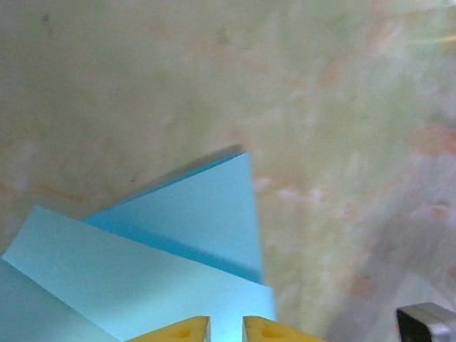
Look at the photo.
I need to point straight at the creased sheet @ (145, 265). How much left/right, how much up/down in millimetres?
26 millimeters left / 3 millimeters up.
How far does the creased sheet @ (145, 265) lie from the point of view of this shot in millimetres?
About 109 millimeters.
